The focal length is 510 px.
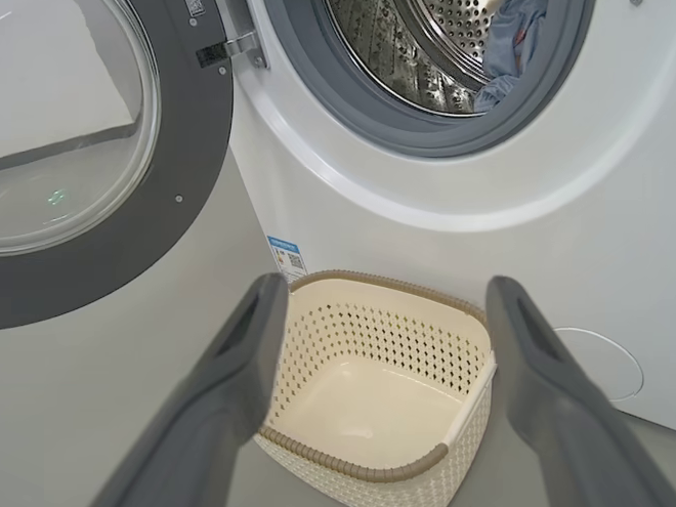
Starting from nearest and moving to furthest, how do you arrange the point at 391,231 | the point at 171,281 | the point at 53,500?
1. the point at 391,231
2. the point at 53,500
3. the point at 171,281

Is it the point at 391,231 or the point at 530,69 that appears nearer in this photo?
the point at 530,69

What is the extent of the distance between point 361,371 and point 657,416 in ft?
1.097

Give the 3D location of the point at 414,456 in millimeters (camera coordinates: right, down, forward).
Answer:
(83, 218, 562)

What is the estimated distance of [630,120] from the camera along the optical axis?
13.46 inches

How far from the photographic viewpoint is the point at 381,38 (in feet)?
2.047

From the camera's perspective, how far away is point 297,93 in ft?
1.787

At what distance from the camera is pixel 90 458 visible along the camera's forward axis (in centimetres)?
67.5

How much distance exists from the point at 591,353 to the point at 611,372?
0.088 ft

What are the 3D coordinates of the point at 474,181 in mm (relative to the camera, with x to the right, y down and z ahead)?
(131, -68, 472)

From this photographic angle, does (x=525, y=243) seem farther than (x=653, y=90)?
Yes

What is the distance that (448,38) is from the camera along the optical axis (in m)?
0.689

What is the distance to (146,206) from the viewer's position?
1.713 feet

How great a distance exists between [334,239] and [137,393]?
14.35 inches

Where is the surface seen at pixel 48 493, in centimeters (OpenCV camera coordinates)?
(-34.7, 28.7, 64.6)

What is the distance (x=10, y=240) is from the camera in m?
0.462

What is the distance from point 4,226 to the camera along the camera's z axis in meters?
0.453

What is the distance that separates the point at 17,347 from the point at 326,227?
0.623m

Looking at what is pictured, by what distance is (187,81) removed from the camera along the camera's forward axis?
0.499m

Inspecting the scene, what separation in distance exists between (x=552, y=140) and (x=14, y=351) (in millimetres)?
912

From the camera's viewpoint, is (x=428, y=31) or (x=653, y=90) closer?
(x=653, y=90)

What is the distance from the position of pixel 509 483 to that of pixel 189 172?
1.483 feet

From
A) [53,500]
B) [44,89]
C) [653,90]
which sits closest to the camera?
[653,90]
